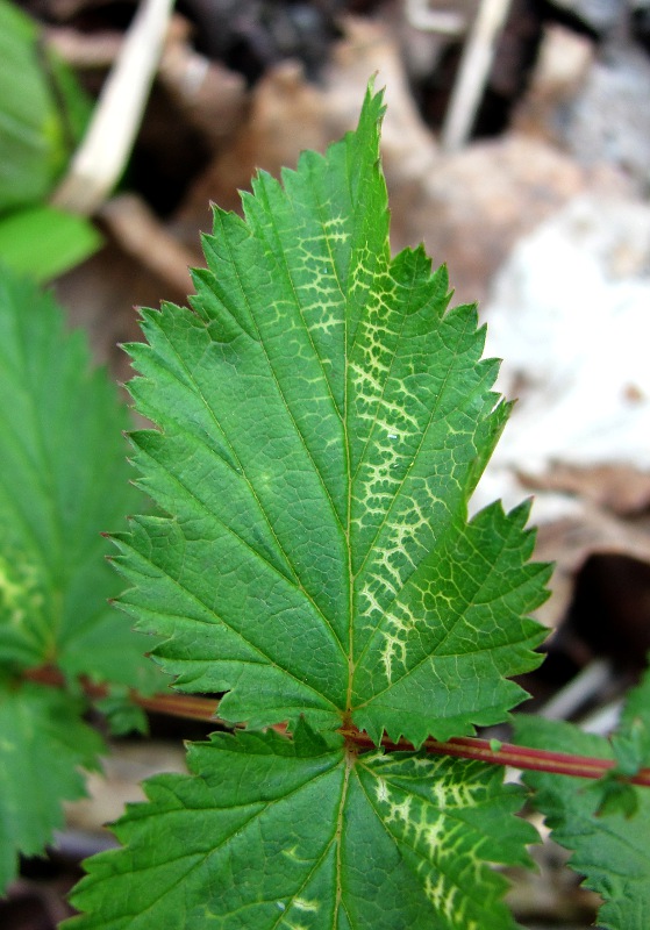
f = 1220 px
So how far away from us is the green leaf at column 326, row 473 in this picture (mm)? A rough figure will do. 132 mm
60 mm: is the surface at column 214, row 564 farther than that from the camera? yes
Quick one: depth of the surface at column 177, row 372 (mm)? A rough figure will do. 132 mm
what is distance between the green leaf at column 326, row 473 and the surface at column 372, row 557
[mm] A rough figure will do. 10 mm
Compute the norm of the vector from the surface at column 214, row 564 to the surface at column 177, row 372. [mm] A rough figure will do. 21 mm
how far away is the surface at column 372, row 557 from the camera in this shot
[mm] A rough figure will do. 131 mm
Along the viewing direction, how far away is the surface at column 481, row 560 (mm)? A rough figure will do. 126 mm
